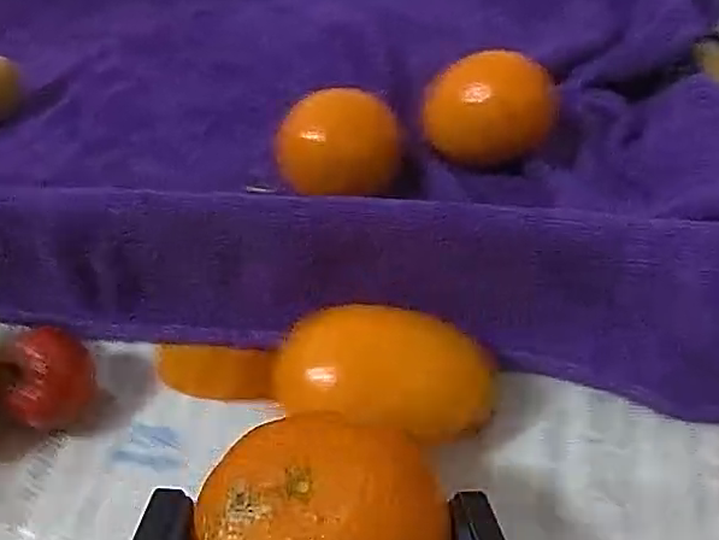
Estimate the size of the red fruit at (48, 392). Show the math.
True size ≈ 2.3 cm
Opposite edges: (45, 432), (55, 330)
Size in pixels = √((55 - 45)² + (432 - 330)²) = 102 px
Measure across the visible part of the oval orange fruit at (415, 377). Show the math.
True size ≈ 4.6 cm
Opposite edges: (280, 346), (496, 397)
Size in pixels = √((496 - 280)² + (397 - 346)²) = 222 px
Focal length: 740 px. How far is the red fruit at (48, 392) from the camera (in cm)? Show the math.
Distance from the camera = focal length · true size / size in pixels = 740 · 2.3 / 102 = 16.7 cm
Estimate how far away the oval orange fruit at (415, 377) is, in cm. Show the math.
Distance from the camera = focal length · true size / size in pixels = 740 · 4.6 / 222 = 15.3 cm
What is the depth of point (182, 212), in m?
0.158
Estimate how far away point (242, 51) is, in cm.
27.2
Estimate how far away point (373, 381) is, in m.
0.141
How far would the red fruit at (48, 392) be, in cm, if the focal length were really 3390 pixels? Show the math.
Distance from the camera = focal length · true size / size in pixels = 3390 · 2.3 / 102 = 76.4 cm
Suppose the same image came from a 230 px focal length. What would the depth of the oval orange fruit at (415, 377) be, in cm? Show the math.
Distance from the camera = focal length · true size / size in pixels = 230 · 4.6 / 222 = 4.8 cm
